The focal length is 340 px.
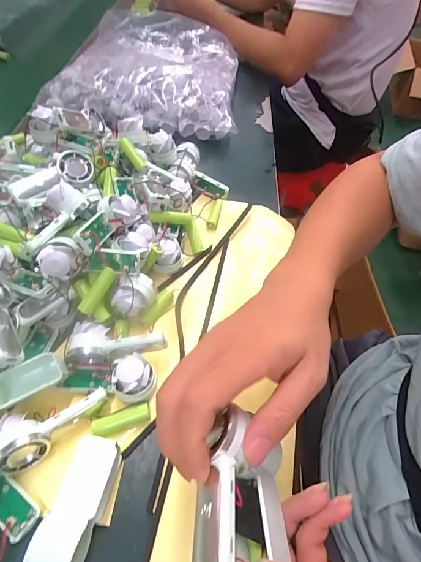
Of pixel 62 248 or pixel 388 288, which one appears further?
pixel 388 288

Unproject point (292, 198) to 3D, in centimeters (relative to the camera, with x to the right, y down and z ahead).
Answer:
(32.9, -33.0, 137.5)

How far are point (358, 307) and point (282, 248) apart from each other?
45.3cm

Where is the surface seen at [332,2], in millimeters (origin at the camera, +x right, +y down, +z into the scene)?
(238, -541, 667)

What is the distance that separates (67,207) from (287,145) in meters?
0.757

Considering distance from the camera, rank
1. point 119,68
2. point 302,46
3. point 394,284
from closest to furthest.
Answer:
point 119,68, point 302,46, point 394,284

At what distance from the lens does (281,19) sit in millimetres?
1249

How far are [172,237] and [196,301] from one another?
8.2 centimetres

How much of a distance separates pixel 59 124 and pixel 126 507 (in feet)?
1.266

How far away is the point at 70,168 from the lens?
15.15 inches

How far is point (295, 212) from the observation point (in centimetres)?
149.5

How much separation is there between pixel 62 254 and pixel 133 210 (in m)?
0.088

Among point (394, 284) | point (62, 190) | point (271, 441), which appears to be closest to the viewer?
point (271, 441)

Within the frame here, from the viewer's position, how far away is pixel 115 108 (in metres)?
0.543

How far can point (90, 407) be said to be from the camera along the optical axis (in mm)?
295

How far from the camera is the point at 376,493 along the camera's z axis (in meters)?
0.354

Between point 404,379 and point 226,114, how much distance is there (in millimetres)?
462

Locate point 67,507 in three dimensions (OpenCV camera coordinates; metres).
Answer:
(-0.105, 0.166, 0.250)

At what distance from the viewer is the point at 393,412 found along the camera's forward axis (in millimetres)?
377

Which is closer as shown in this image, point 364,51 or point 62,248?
point 62,248

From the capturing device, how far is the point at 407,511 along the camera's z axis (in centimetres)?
34.1

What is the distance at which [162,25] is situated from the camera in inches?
25.67

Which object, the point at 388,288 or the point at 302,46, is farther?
the point at 388,288
